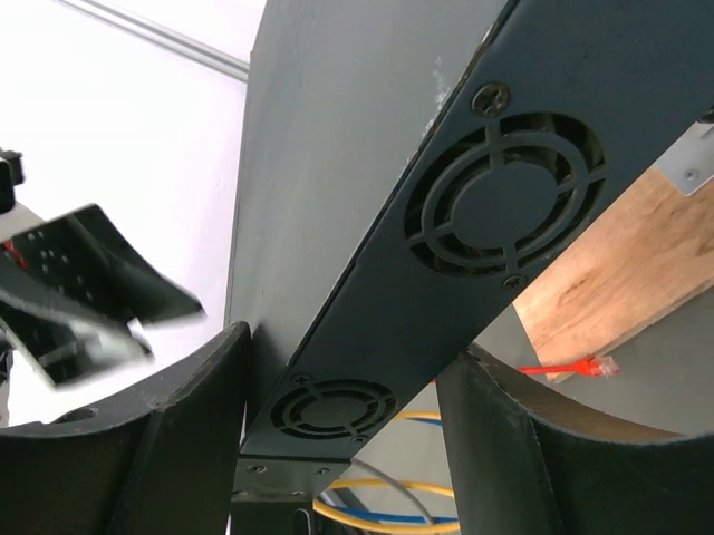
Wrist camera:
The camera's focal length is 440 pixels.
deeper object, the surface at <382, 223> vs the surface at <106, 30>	the surface at <106, 30>
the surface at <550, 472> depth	0.063 m
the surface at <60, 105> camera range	0.779 m
